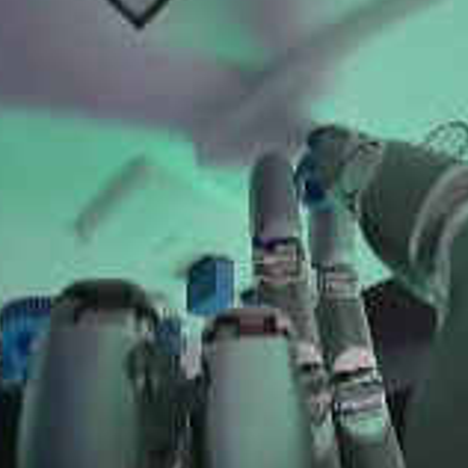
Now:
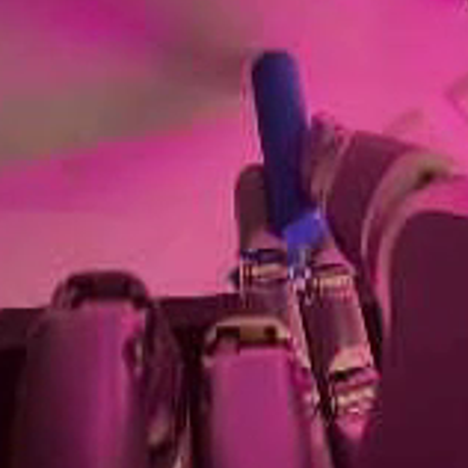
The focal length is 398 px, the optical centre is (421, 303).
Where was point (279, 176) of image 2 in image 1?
moved
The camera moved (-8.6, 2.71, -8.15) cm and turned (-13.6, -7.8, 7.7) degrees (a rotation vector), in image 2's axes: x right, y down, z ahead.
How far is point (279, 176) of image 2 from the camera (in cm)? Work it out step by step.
Same point in image 1: it moved, so can't triangulate
Depth ≈ 11.5 cm
